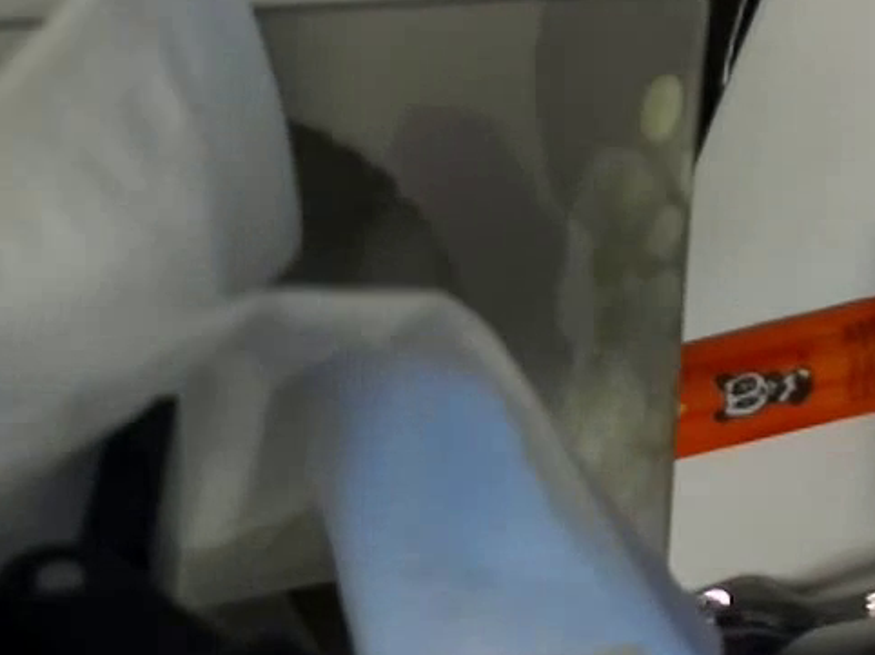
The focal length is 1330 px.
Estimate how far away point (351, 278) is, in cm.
15.0
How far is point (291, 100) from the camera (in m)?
0.144
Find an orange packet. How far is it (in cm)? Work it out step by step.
Position in the image: (803, 371)
Opposite edges: (774, 321), (799, 429)
Size in pixels = sqrt((799 - 774)^2 + (429 - 321)^2) = 111 px
Real size: about 2.8 cm
Distance from the camera = focal length * real size / size in pixels = 1330 * 2.8 / 111 = 33.5 cm
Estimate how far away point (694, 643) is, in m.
0.152
